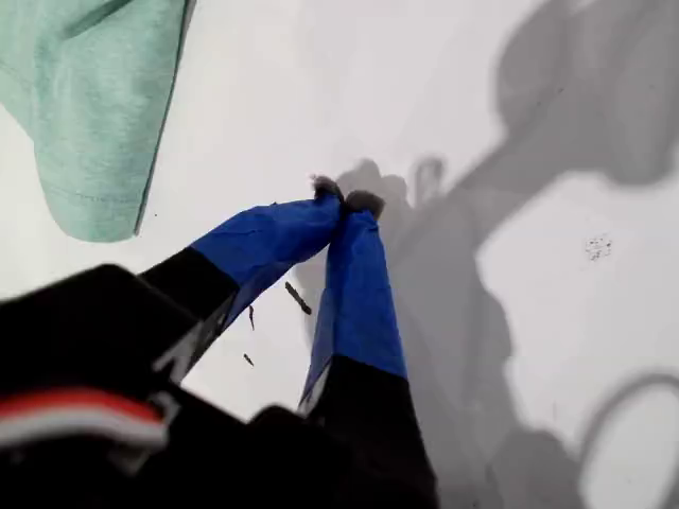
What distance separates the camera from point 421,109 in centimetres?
16.3

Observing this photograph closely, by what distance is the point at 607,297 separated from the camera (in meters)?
0.146

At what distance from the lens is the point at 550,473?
0.165 m

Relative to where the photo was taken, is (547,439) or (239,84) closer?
(547,439)

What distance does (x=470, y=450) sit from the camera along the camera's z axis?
0.179 meters

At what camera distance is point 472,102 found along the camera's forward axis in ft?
0.505

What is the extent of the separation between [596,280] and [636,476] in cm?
5.9

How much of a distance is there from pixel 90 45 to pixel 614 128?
7.77 inches

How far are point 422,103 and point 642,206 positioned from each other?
68mm

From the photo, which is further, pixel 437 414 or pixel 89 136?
pixel 89 136

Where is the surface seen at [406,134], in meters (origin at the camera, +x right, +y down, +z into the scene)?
(0.023, -0.039, 0.168)

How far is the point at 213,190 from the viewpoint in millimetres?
223

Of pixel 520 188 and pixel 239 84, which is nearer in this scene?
pixel 520 188

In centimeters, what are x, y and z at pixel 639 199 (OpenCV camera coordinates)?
(7.9, -1.4, 13.7)

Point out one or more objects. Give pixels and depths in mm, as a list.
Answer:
- shirt (97, 106): 226 mm

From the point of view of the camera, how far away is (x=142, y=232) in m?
0.261

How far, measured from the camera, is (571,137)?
0.142m
